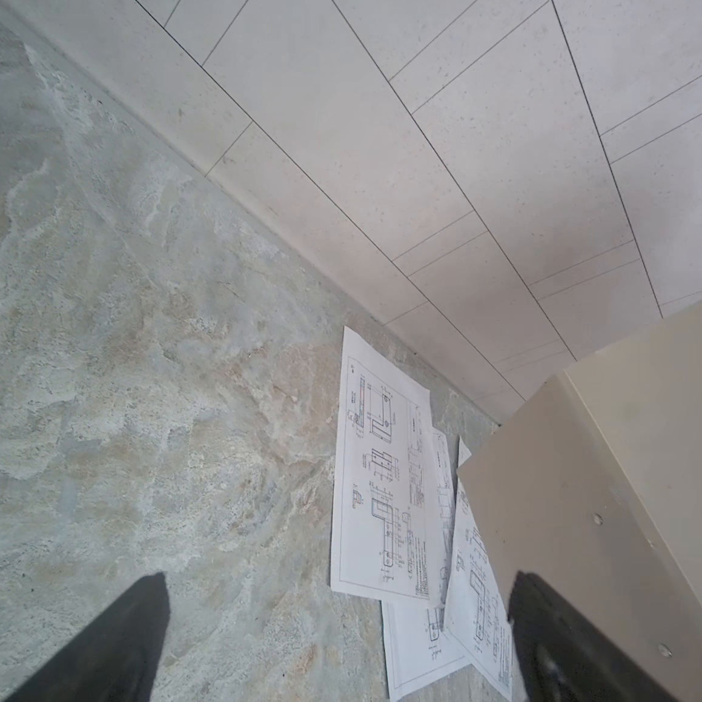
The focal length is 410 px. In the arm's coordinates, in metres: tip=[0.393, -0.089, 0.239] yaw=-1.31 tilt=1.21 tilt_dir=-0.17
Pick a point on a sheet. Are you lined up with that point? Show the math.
Sheet: at (385, 552)
Going straight down, the gripper lands at: (29, 615)
Gap right in the picture ~ 0.332 m
Gap up in the picture ~ 0.060 m
Picture right, in the arm's axes = (cos(yaw), sin(yaw)) = (cos(-1.31), sin(-1.31)) = (0.258, -0.966)
Picture up, in the arm's axes = (-sin(yaw), cos(yaw)) = (0.966, 0.258)
Move = gap right * picture right + gap up * picture up = 0.332 * (0.258, -0.966) + 0.060 * (0.966, 0.258) = (0.144, -0.305) m
Target = tip + move = (0.393, -0.089) + (0.144, -0.305) = (0.537, -0.394) m
Length of the move = sqrt(0.144**2 + (-0.305)**2) = 0.337 m
Lined up (within 0.02 m)? 0.337 >= 0.02, so no
